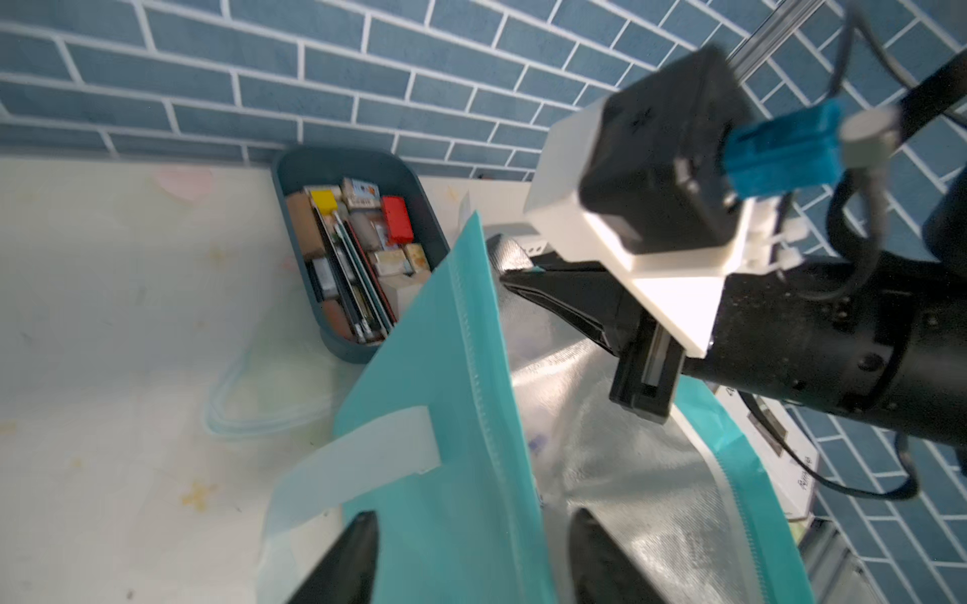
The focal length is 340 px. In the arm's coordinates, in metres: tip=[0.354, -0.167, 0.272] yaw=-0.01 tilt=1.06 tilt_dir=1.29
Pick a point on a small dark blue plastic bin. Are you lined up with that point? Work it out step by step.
Small dark blue plastic bin: pixel (303, 166)
Going straight down, the gripper lands at: (345, 530)
Offset right in the picture ≈ -0.114 m
Offset up in the picture ≈ 0.341 m
Picture right, in the arm's axes = (cos(yaw), sin(yaw)) = (cos(-0.01), sin(-0.01)) = (1.000, -0.010)
Picture up, in the arm's axes = (-sin(yaw), cos(yaw)) = (0.010, 1.000)
Move = offset right · picture right + offset up · picture up = -0.114 · (1.000, -0.010) + 0.341 · (0.010, 1.000) = (-0.111, 0.342) m
Target = tip + move = (0.354, -0.167) + (-0.111, 0.342) = (0.243, 0.175) m
Distance to move = √((-0.111)² + 0.342²) = 0.360 m
Lined up (within 0.02 m)? 0.360 ≥ 0.02, so no
